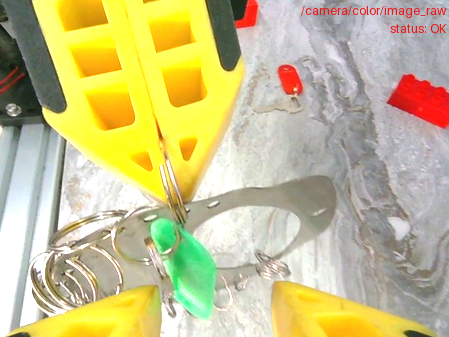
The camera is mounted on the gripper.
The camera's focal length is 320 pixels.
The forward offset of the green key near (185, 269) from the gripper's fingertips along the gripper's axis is 0.5 in.
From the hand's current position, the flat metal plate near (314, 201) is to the right.
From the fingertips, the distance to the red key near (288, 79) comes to 12.5 in.
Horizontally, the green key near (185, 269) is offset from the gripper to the left.
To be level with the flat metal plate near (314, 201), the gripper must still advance 7.1 in.
